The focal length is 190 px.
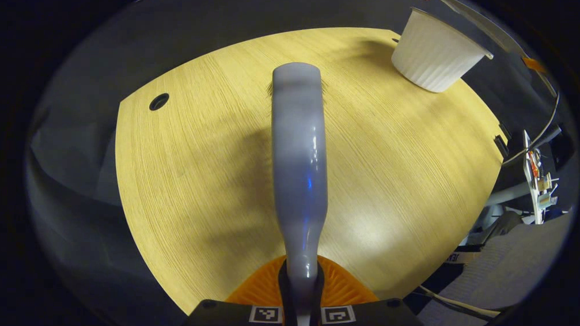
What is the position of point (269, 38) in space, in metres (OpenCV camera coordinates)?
(-0.052, -0.308, 0.316)

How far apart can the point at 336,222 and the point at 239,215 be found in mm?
107

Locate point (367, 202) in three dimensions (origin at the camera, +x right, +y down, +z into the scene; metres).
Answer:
(0.091, 0.052, 0.201)

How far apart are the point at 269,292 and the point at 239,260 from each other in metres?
0.111

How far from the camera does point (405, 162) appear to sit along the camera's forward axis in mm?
221

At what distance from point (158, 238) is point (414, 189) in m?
0.349

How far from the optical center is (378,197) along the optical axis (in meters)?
0.202

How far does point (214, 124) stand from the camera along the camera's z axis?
23.3 centimetres

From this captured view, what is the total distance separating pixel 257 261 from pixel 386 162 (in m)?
0.207

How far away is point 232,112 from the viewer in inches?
9.46

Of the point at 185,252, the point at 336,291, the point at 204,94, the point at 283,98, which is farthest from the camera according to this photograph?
the point at 204,94

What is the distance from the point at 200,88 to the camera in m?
0.259

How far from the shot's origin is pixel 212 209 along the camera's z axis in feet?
0.632

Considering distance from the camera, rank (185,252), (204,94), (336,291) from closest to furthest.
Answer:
1. (336,291)
2. (185,252)
3. (204,94)

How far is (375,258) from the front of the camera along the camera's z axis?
6.92 inches

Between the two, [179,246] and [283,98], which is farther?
[179,246]

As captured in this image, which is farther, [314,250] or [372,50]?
[372,50]

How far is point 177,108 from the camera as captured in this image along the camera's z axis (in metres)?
0.245

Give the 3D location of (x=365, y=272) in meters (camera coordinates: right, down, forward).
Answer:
(0.086, 0.145, 0.169)

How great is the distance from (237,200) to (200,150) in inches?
3.49

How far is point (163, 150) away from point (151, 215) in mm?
101

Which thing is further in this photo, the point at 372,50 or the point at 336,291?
the point at 372,50

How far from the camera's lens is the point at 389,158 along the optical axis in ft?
0.727
